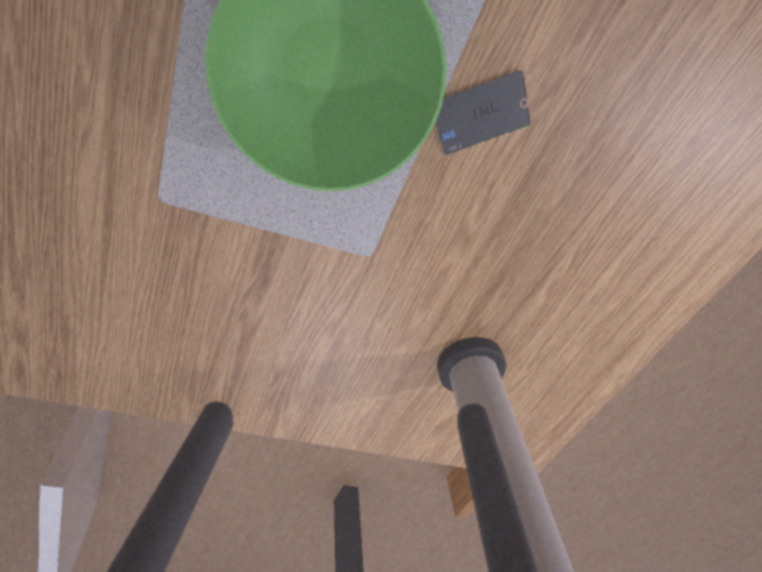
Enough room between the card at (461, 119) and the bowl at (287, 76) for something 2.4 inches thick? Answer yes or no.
no
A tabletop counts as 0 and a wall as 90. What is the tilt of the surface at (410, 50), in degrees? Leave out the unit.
44
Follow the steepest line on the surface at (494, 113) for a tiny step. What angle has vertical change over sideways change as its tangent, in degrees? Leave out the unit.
0
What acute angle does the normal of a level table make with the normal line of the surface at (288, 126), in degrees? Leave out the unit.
37
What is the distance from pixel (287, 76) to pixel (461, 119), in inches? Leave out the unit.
6.4
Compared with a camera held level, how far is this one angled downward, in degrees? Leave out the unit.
52
